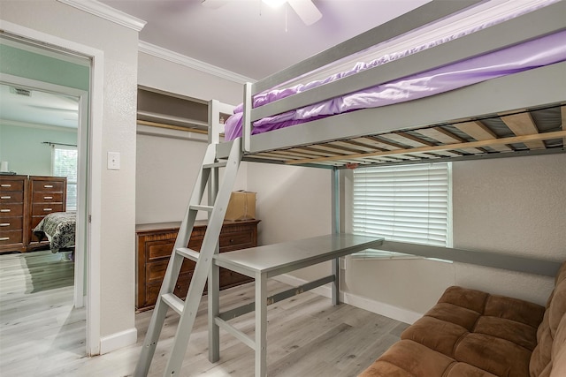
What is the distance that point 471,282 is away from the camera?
2090mm

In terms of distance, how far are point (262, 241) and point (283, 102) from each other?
2606 millimetres

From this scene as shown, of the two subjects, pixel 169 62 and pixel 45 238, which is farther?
pixel 45 238

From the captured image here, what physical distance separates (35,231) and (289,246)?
5120 millimetres

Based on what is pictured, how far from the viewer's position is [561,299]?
1136 mm

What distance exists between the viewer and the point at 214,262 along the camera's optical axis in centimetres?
176

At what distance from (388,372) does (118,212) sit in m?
1.97

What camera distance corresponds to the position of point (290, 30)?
2.33 metres

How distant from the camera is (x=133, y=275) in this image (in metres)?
2.12

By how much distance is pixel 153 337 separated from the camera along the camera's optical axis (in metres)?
1.66

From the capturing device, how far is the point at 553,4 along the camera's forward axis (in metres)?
0.72

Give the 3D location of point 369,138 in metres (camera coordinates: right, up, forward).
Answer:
(0.41, 0.24, 1.31)

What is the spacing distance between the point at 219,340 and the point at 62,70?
9.53 ft

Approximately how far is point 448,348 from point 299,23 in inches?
93.8

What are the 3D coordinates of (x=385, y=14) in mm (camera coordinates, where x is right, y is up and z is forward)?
(780, 1330, 2098)

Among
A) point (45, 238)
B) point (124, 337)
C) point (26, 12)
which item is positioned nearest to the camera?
point (26, 12)

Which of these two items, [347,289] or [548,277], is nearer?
[548,277]

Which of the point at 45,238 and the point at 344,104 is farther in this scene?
the point at 45,238

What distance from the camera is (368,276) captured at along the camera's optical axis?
2.63 meters

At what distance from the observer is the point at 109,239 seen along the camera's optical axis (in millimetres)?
1994

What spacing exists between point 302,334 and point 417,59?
2.08 m

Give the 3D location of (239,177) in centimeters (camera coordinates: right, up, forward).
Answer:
(-61, 16, 382)

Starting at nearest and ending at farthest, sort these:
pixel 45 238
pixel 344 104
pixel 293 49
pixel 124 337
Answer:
1. pixel 344 104
2. pixel 124 337
3. pixel 293 49
4. pixel 45 238
